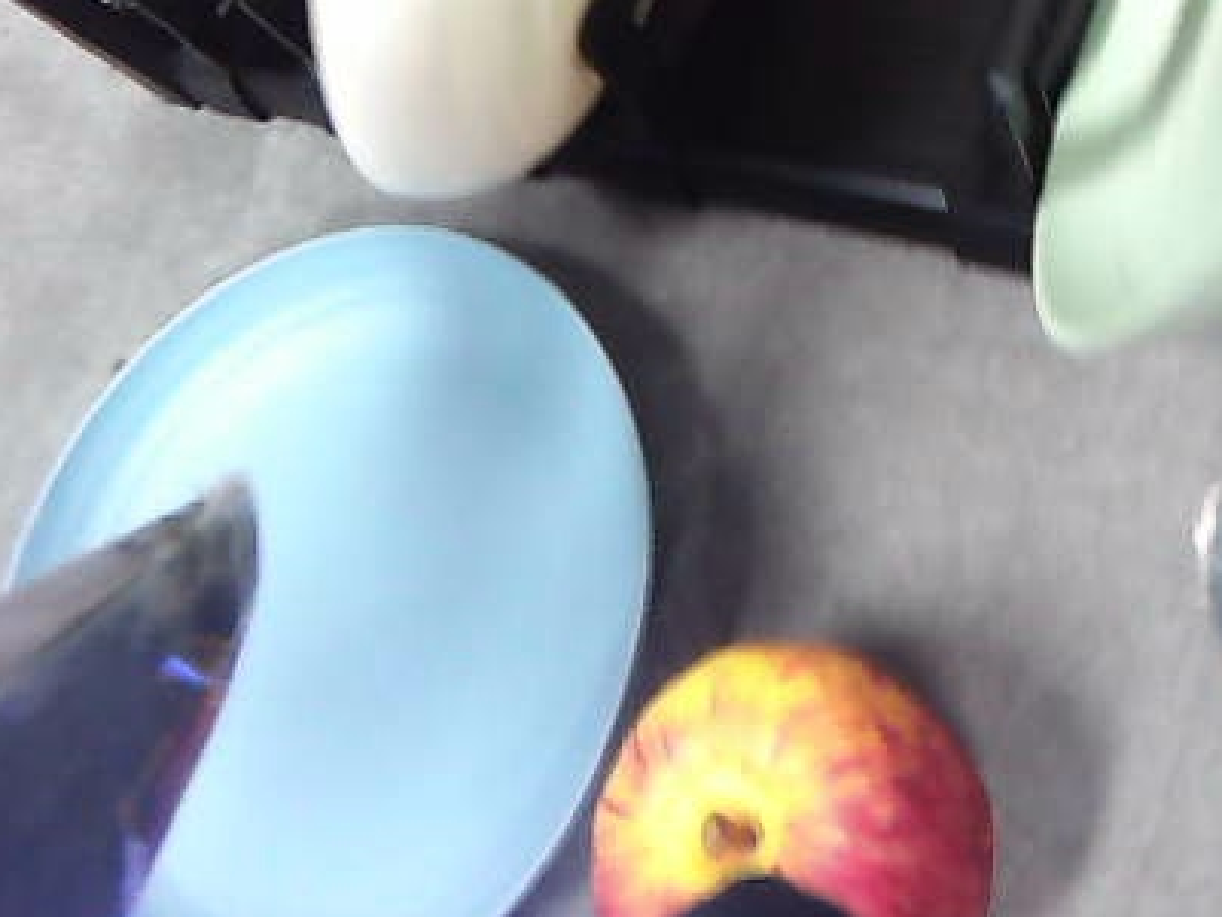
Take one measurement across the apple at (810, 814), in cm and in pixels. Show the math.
Physical size ≈ 7.4 cm
Endpoints: (596, 804), (995, 823)
Apparent size = √((995 - 596)² + (823 - 804)²) = 399 px
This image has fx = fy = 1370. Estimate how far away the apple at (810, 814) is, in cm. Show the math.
Distance = focal length × physical size / apparent size = 1370 × 7.4 / 399 = 25.4 cm
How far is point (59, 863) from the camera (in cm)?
9.8
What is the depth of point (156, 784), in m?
0.110
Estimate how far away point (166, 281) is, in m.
0.446
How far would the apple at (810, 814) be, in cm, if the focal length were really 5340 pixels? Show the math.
Distance = focal length × physical size / apparent size = 5340 × 7.4 / 399 = 99.0 cm
